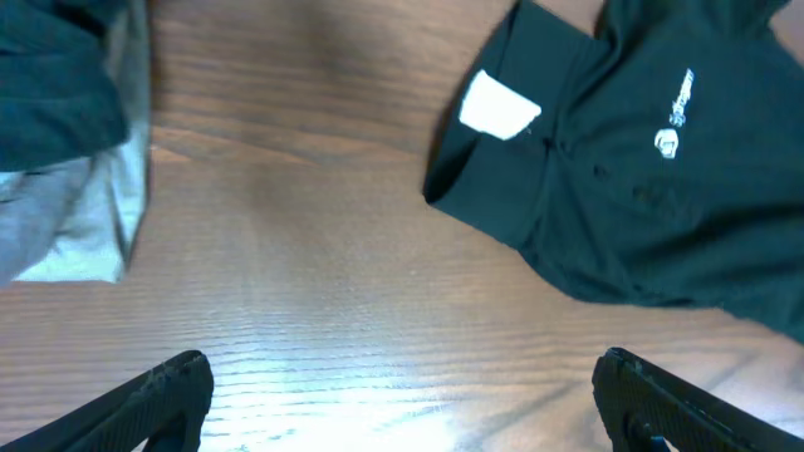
If this photo were printed as a transparency, would the grey garment located at (91, 251) appear on the right or left when viewed face-up?
left
Which way should the camera pan to push the grey garment located at (91, 251) further from the centre of the view, left or right?
right
